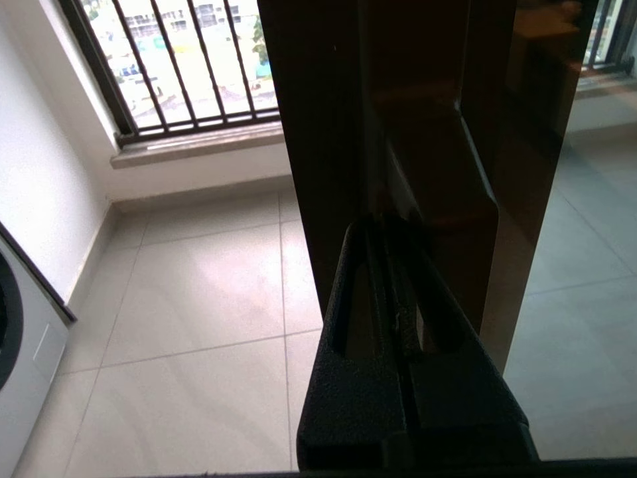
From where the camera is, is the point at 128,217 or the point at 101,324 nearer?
the point at 101,324

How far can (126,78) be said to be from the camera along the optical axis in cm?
173.2

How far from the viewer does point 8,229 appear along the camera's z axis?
1298 mm

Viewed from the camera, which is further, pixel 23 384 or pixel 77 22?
pixel 77 22

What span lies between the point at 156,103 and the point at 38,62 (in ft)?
1.326

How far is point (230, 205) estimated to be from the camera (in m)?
1.939

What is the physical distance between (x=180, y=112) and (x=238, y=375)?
45.65 inches

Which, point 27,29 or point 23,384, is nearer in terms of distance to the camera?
point 23,384

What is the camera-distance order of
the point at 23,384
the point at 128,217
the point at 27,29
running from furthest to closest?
the point at 128,217
the point at 27,29
the point at 23,384

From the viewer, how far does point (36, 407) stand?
1.249 metres

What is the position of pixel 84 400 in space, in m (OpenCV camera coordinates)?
(-0.698, 0.485, 1.304)

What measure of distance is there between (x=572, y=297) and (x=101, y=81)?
190.2 cm

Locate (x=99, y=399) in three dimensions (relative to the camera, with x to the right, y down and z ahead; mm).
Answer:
(-649, 480, 1294)

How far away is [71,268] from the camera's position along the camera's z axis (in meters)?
1.577

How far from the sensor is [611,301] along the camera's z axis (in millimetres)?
1250

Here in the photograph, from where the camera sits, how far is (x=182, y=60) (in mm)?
1698

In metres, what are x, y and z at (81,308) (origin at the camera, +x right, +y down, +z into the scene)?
(-0.862, 0.254, 1.594)

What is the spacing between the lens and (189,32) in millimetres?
1629

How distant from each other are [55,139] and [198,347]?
95.5 centimetres

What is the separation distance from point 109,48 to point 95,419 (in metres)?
1.319

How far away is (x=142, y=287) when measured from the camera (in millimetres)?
1631

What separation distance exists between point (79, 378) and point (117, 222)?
79.8 centimetres

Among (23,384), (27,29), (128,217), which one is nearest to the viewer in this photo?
(23,384)
